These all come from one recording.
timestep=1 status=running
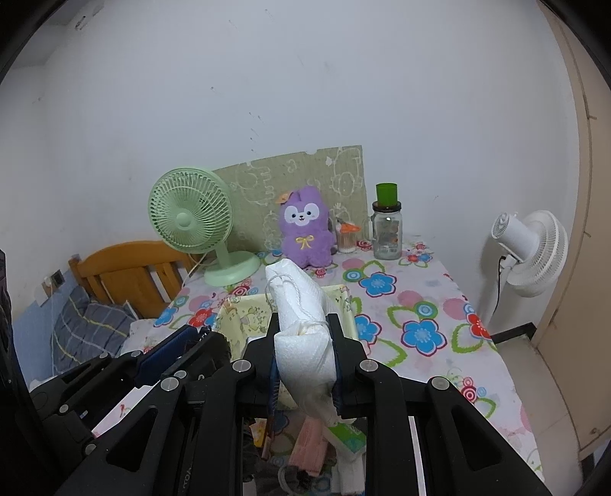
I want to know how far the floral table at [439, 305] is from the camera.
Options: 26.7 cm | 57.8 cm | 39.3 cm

39.3 cm

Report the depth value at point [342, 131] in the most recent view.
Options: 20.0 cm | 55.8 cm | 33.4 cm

55.8 cm

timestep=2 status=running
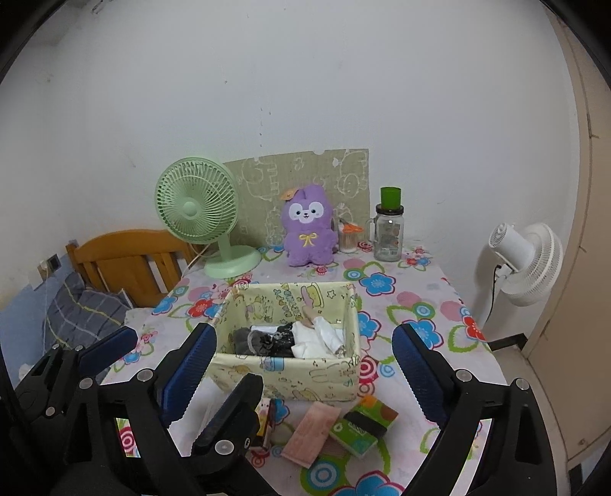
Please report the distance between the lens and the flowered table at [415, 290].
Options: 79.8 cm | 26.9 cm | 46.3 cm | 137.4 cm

46.3 cm

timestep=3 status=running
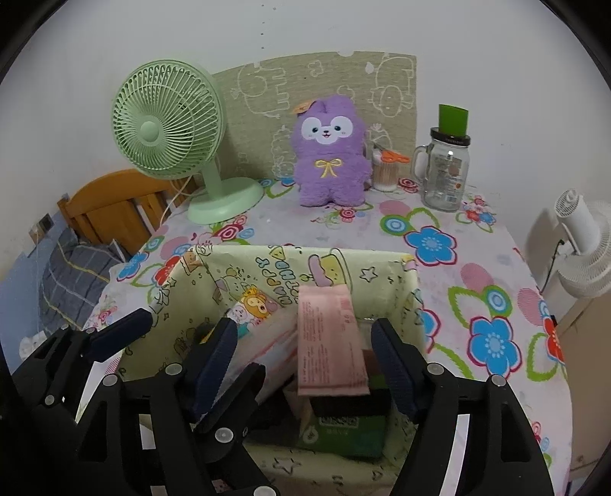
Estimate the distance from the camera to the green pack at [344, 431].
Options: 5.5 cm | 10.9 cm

10.9 cm

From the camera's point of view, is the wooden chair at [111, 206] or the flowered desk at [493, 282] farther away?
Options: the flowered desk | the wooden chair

the wooden chair

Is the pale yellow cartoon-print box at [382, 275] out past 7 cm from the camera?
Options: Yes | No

Yes

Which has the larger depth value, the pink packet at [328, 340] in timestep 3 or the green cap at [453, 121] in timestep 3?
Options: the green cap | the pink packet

the green cap

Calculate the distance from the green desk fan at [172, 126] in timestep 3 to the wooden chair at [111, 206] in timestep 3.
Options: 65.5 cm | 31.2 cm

65.5 cm

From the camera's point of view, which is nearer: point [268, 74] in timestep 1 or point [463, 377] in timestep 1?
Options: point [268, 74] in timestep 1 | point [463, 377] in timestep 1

point [463, 377] in timestep 1

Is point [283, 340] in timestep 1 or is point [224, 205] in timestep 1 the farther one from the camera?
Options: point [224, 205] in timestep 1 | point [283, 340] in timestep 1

point [224, 205] in timestep 1

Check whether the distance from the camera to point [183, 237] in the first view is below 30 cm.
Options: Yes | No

No

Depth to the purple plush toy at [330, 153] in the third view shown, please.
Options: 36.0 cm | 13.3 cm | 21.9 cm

36.0 cm

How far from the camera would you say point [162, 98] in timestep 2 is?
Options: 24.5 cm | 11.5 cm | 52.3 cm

52.3 cm

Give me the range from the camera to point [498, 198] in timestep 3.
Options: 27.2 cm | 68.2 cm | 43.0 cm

43.0 cm

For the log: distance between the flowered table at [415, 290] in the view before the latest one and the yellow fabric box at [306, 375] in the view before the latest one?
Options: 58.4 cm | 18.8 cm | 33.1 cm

33.1 cm

